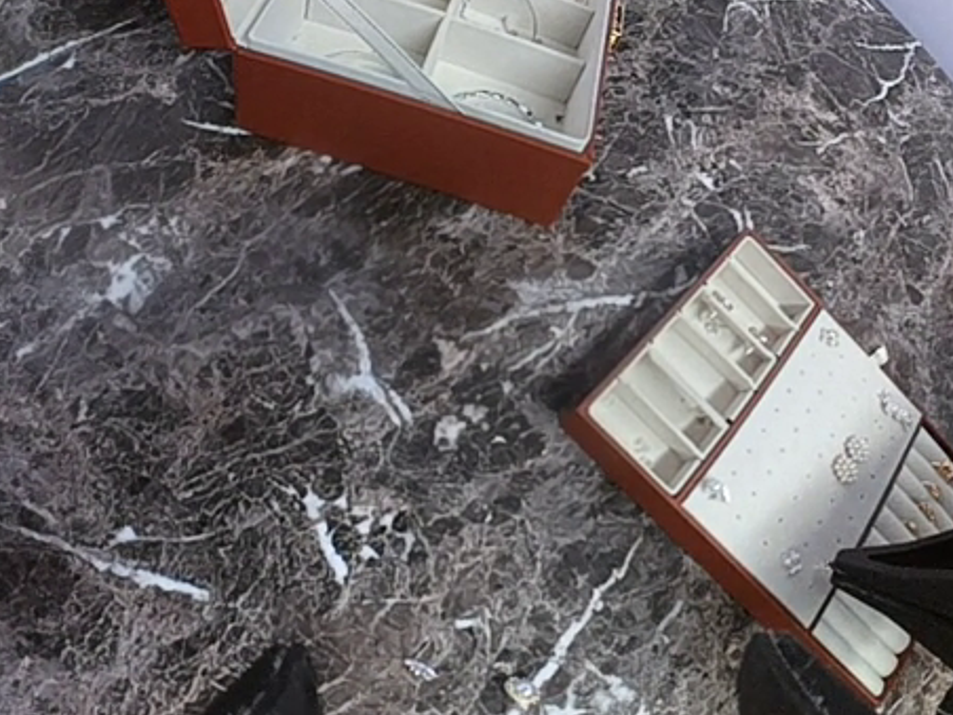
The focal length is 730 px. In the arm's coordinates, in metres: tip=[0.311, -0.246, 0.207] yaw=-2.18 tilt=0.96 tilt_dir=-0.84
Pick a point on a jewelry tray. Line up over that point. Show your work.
Jewelry tray: at (747, 424)
Where the gripper would land: (377, 668)
Offset right in the image: about 0.164 m
Offset up in the image: about 0.106 m
Image right, in the arm's axes = (cos(yaw), sin(yaw)) = (cos(-2.18), sin(-2.18)) = (-0.572, -0.820)
Image up, in the arm's axes = (-sin(yaw), cos(yaw)) = (0.820, -0.572)
Move = offset right * image right + offset up * image up = 0.164 * (-0.572, -0.820) + 0.106 * (0.820, -0.572) = (-0.007, -0.195) m
New position = tip + move = (0.311, -0.246) + (-0.007, -0.195) = (0.304, -0.441) m
Length of the move = sqrt((-0.007)^2 + (-0.195)^2) = 0.195 m
Already lined up (within 0.02 m)? 0.195 >= 0.02, so no
